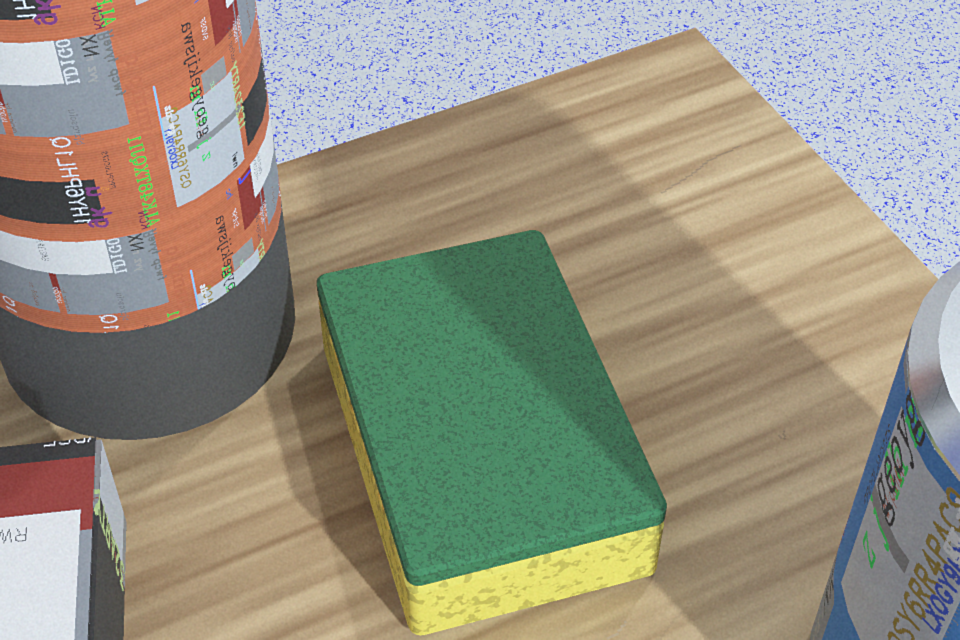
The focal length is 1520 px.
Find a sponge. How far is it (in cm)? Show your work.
Position in the image: (487, 431)
Endpoints: (359, 463), (612, 386)
Span in pixels = √((612 − 359)² + (463 − 386)²) = 264 px
Actual span ≈ 6.0 cm
Distance from the camera = focal length × actual span / span in pixels = 1520 × 6.0 / 264 = 34.5 cm
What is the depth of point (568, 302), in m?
0.36
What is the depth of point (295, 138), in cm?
185.7
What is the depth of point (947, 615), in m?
0.25
